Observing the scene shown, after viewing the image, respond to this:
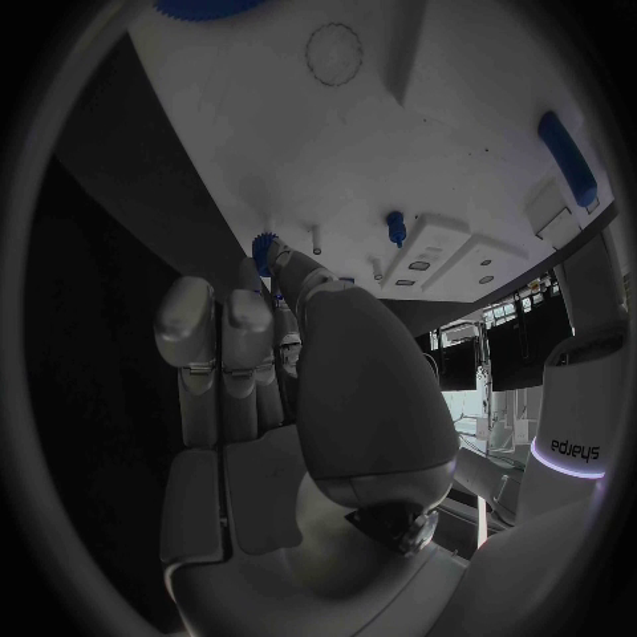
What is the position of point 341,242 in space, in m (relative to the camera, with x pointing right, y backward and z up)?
(0.025, -0.156, 0.056)

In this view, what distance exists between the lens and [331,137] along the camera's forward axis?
0.074m

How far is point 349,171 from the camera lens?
93 millimetres

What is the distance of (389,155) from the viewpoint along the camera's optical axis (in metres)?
0.080

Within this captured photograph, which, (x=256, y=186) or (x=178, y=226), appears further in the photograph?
(x=178, y=226)

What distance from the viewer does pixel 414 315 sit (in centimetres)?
36.6

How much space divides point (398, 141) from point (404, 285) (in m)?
0.167

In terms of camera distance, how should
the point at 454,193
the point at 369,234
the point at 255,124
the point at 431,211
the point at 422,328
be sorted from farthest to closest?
the point at 422,328 > the point at 369,234 > the point at 431,211 > the point at 454,193 > the point at 255,124

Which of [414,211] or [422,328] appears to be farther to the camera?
[422,328]

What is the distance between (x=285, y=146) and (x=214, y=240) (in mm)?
111

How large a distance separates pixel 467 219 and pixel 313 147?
132 mm

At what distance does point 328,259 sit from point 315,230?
47 millimetres

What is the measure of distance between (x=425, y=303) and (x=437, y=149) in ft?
0.891

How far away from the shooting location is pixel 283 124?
0.067m

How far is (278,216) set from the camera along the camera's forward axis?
12.7 centimetres

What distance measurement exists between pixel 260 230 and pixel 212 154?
2.63 inches

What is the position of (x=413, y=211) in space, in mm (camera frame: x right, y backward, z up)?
(75, -115, 65)

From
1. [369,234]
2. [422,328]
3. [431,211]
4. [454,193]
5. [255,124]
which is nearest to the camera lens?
[255,124]

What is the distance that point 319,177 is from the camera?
0.097 meters

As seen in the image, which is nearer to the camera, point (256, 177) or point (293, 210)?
point (256, 177)

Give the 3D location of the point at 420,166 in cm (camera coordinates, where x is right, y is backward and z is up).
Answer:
(6.3, -8.1, 7.3)

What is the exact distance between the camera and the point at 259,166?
8.8cm

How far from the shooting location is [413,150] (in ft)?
0.241
